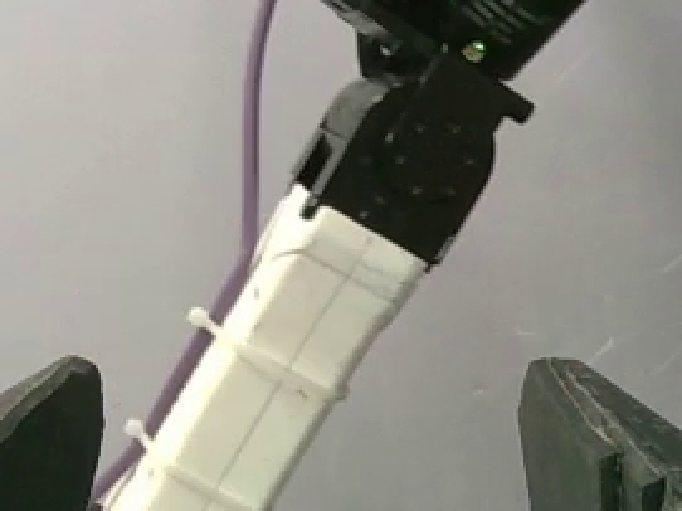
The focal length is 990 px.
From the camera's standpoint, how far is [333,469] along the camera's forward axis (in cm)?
77.7

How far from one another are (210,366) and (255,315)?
28 mm

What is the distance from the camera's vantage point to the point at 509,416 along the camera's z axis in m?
0.81

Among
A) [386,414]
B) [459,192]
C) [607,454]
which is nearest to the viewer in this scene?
[607,454]

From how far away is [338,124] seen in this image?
0.40 meters

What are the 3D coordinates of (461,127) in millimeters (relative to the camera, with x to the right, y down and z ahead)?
(46, -49, 380)

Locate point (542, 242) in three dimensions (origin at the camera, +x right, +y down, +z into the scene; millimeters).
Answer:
(163, -10, 799)

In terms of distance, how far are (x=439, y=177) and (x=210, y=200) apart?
0.37 meters

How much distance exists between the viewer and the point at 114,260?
2.348 ft

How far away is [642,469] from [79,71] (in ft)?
2.14

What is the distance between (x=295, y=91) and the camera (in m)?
0.73

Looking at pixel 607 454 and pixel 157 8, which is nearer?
pixel 607 454

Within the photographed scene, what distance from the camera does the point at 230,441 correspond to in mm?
397

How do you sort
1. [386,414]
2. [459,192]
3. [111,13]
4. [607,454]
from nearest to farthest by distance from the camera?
[607,454] → [459,192] → [111,13] → [386,414]

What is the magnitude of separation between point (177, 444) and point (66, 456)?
0.27 meters

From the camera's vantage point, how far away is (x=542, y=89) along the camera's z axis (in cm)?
78.3

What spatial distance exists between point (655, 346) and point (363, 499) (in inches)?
11.07

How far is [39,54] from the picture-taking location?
0.69m

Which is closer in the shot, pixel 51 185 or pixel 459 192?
pixel 459 192

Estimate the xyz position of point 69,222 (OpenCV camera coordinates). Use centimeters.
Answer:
(-19.2, -2.3, 70.4)

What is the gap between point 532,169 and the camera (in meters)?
0.79

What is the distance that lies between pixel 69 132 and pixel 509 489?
1.474ft

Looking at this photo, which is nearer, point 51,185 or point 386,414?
point 51,185
